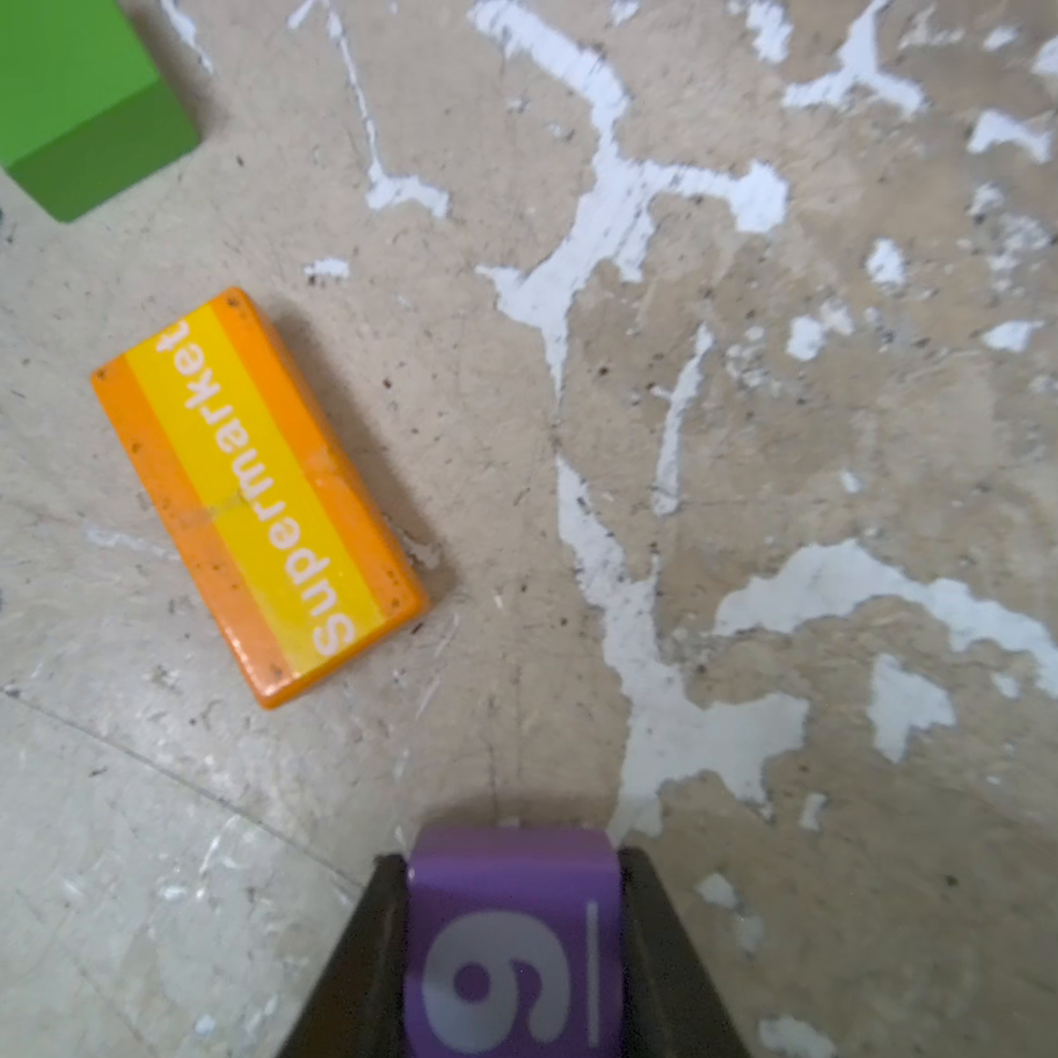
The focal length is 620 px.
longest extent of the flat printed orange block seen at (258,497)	5.8 centimeters
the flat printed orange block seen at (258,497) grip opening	2.9 centimeters
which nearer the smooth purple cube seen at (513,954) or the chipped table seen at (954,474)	the smooth purple cube
